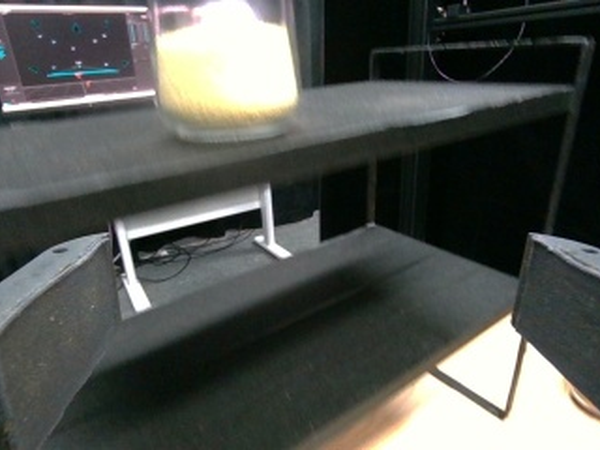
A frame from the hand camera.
Query: am i right that the lit monitor near x=55, y=51 is further from camera than the spot at pixel x=325, y=314
(yes/no)
Result: Yes
Query: am i right that the spot at pixel x=353, y=72 is further from camera than the spot at pixel x=224, y=351
(yes/no)
Result: Yes
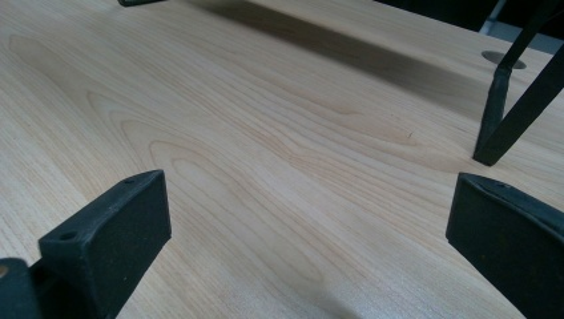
Query: am i right that the spot at pixel x=519, y=81 is further from camera than the thin black leg near x=524, y=116
(yes/no)
Result: Yes
Query: am i right that the spot at pixel x=16, y=200 is further from camera than the spot at pixel x=170, y=132
(yes/no)
Result: No
